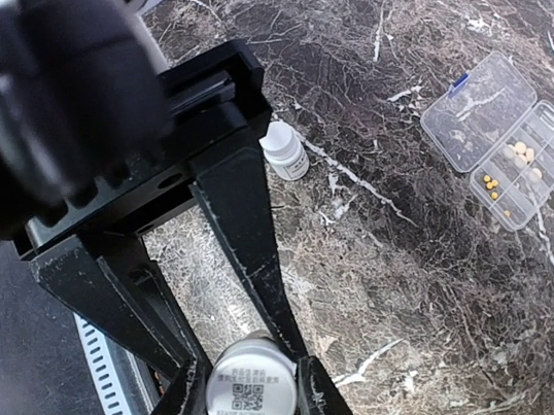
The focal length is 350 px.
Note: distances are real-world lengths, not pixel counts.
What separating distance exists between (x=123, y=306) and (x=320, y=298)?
22.9 cm

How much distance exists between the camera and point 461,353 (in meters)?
0.246

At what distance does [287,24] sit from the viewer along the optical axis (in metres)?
0.410

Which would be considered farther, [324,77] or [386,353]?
[324,77]

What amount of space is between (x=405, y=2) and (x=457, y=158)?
8.67 inches

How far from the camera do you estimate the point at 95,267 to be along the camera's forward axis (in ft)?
0.275

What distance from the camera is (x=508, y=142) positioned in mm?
282

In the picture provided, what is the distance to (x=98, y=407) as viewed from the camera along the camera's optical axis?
31.3cm

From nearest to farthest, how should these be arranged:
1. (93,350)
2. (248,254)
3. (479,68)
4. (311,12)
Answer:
(248,254), (479,68), (93,350), (311,12)

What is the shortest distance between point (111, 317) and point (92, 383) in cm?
33.1

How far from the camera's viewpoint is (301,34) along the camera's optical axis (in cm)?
39.8

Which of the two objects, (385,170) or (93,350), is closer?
(385,170)

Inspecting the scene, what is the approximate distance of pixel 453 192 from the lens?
0.952 feet

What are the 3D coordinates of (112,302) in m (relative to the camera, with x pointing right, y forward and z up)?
(-0.044, 0.087, -0.026)

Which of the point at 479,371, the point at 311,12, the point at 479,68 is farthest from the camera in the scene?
the point at 311,12

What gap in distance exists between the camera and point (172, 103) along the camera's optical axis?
9.4 cm

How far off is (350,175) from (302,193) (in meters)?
0.048

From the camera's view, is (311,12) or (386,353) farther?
(311,12)

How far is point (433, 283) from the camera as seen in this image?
27.2 centimetres

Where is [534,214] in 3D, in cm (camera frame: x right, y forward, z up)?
(23.3, 26.2, -0.9)

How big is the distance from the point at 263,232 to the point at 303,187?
0.240 metres

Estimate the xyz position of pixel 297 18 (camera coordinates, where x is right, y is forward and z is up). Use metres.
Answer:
(0.029, 0.409, 0.242)

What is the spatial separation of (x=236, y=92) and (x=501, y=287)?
0.271 meters
